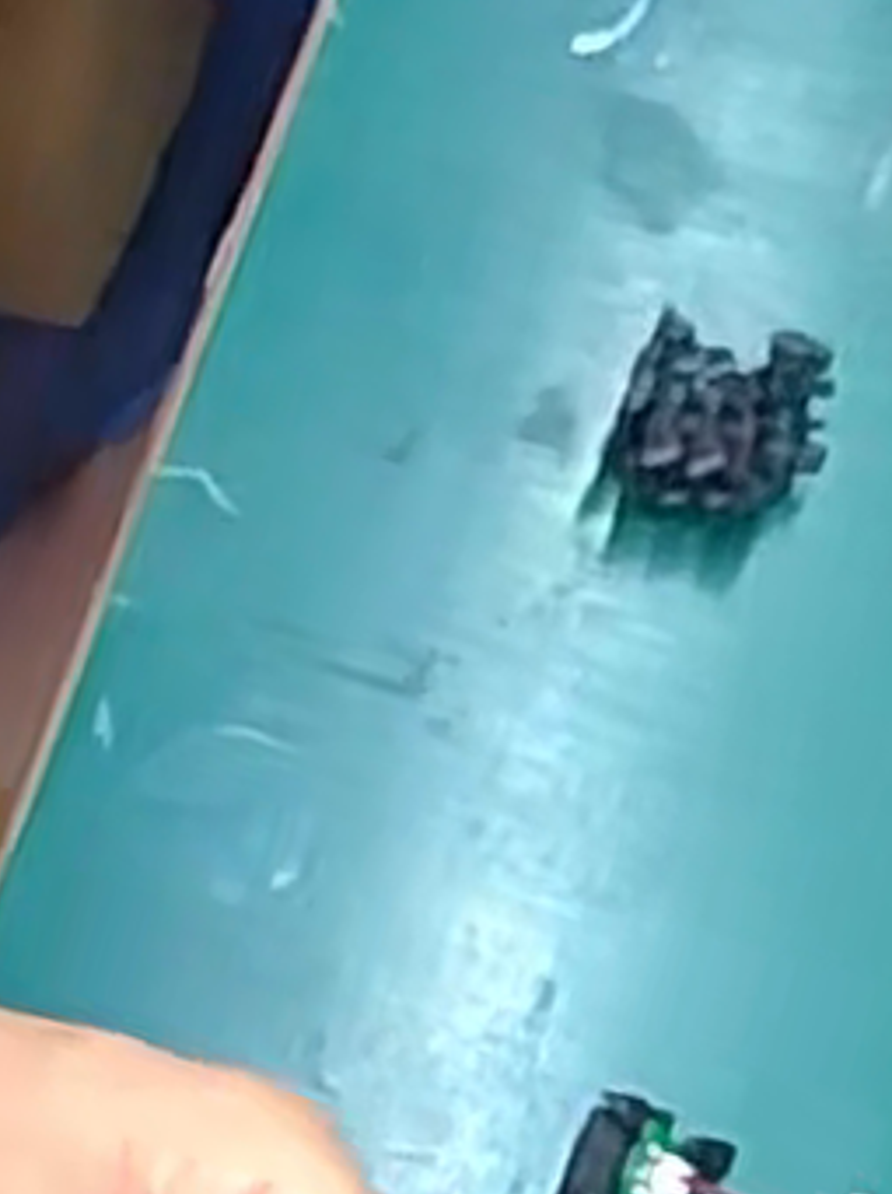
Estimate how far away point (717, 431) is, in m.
0.372
